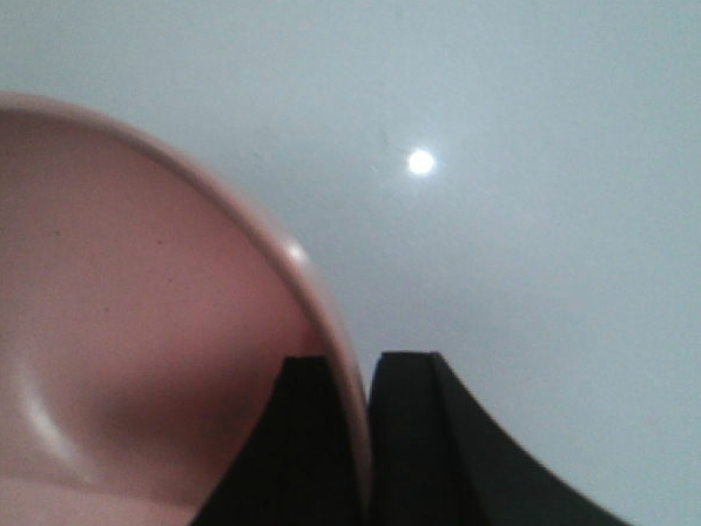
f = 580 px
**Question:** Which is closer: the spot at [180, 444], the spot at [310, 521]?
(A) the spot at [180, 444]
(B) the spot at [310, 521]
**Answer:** (B)

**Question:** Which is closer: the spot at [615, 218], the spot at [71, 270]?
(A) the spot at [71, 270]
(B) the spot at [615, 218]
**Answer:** (A)

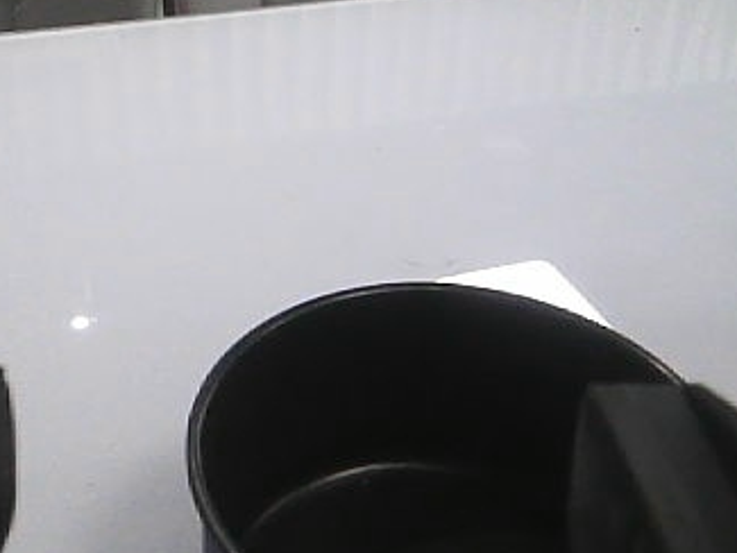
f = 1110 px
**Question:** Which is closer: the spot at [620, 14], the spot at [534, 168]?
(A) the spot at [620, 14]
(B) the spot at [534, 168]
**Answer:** (B)

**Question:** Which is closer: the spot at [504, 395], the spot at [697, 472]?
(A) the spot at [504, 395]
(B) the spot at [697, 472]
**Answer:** (B)

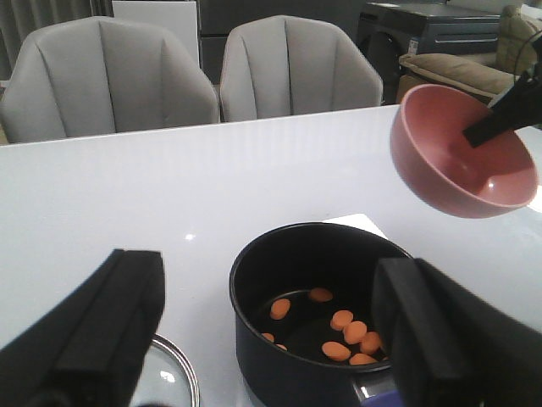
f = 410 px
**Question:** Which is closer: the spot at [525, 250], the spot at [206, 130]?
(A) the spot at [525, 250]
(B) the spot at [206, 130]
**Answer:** (A)

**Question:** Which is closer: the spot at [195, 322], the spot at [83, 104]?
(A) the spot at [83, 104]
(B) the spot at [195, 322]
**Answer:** (B)

